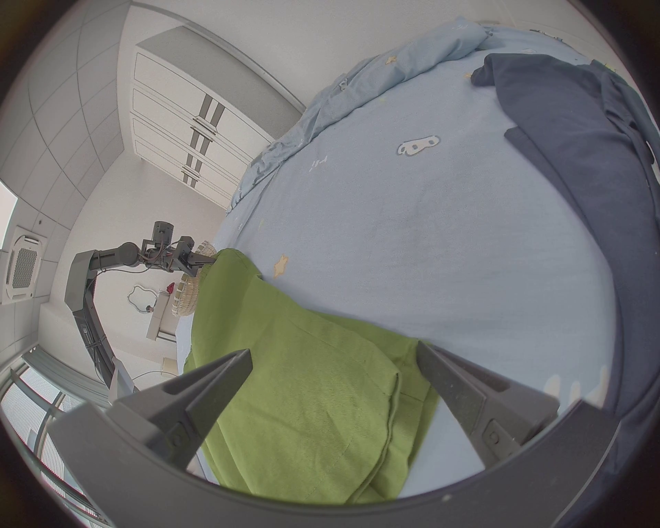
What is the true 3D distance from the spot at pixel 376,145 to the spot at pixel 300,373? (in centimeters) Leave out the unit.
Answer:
29.3
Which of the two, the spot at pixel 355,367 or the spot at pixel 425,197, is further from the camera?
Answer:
spot at pixel 425,197
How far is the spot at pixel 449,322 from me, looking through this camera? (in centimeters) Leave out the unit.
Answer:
8.9
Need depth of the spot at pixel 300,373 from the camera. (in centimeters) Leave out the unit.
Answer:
12.3
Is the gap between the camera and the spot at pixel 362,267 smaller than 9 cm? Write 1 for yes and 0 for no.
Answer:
0
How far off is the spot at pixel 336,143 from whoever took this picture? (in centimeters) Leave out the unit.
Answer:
33.9
